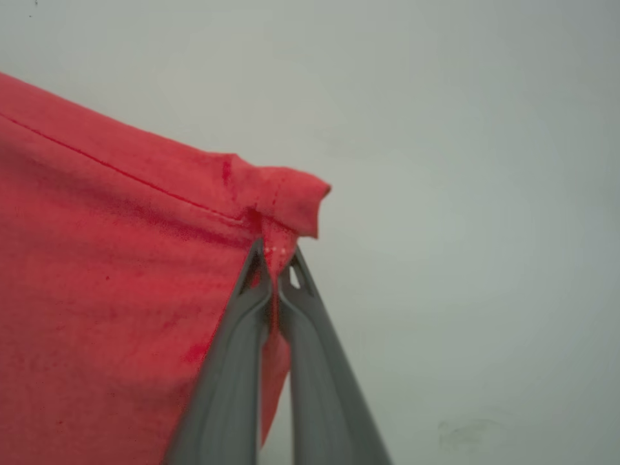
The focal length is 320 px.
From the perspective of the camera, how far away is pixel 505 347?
41.0cm

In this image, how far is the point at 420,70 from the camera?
342mm

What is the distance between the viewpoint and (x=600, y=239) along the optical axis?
0.375m

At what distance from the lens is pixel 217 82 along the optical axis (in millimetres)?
324

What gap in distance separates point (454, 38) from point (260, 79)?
8.06 inches

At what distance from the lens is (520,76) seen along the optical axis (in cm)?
35.0

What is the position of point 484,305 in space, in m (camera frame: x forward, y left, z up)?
(0.394, -0.202, -0.086)

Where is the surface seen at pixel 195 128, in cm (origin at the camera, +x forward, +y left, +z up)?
(32.8, 12.3, 11.2)

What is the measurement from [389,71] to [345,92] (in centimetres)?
5.0

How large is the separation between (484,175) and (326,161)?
169 mm

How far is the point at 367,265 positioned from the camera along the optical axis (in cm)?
38.2

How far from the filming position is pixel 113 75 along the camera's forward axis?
1.025 ft

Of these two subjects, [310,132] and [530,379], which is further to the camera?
[530,379]

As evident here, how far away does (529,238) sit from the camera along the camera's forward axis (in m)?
0.372

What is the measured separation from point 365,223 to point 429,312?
0.448 feet

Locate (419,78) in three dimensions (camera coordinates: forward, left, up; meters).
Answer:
(0.343, -0.114, 0.162)

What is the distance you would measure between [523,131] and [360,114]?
0.174 m

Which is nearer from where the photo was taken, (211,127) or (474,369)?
(211,127)

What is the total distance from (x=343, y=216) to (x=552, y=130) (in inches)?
9.35

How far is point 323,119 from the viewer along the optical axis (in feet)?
1.119

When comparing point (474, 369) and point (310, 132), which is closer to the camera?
point (310, 132)
